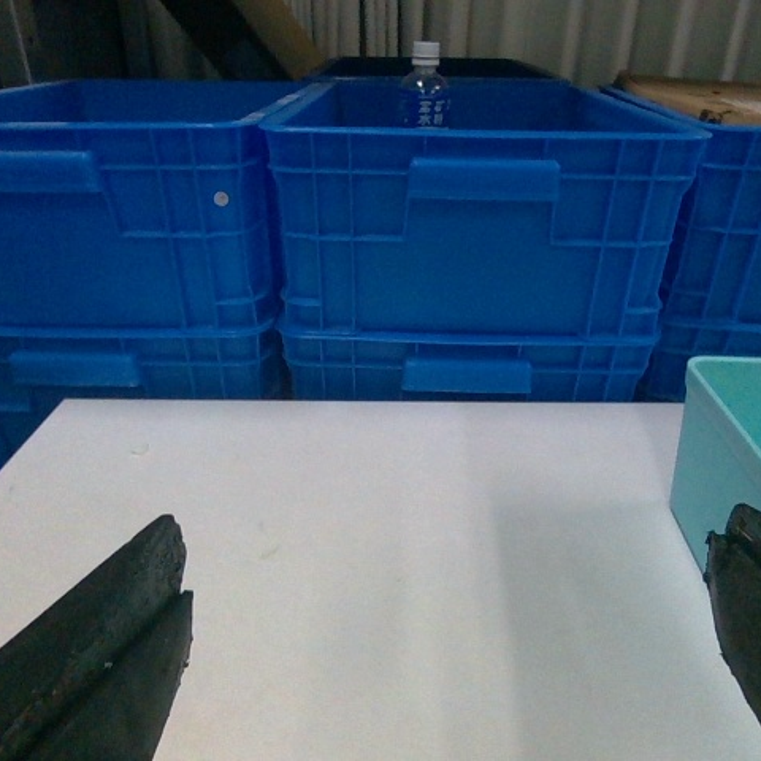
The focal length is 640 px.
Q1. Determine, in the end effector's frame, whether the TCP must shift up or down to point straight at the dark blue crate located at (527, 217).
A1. You'd move down.

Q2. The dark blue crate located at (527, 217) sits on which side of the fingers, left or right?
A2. That's right.

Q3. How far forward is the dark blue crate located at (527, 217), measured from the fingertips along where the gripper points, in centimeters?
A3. Something like 39.7 centimeters.

